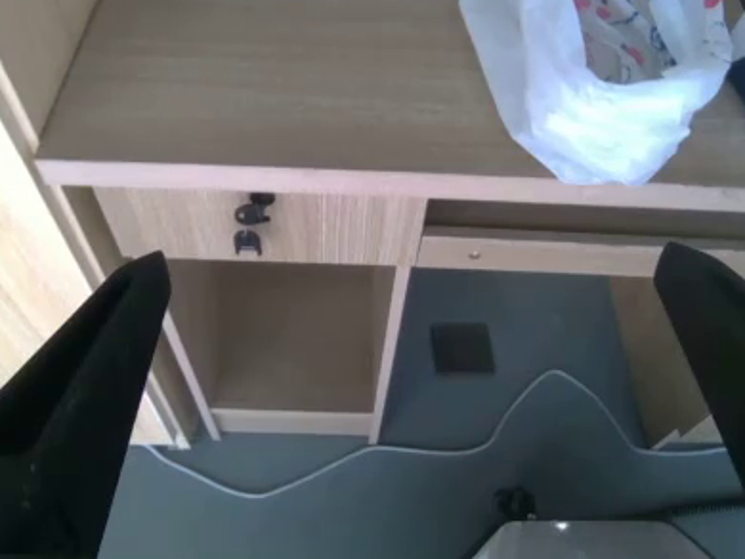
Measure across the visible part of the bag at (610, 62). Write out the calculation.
Real span ≈ 17.3 cm
Endpoints: (482, 62), (728, 62)
Apparent span = 728 − 482 = 246 px
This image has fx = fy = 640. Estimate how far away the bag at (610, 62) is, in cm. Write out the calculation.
Distance = focal length × real span ÷ apparent span = 640 × 17.3 ÷ 246 = 45.0 cm
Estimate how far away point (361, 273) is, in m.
1.085
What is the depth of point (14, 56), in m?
0.430
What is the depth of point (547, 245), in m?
0.559
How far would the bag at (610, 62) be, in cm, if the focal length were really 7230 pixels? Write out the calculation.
Distance = focal length × real span ÷ apparent span = 7230 × 17.3 ÷ 246 = 508.5 cm
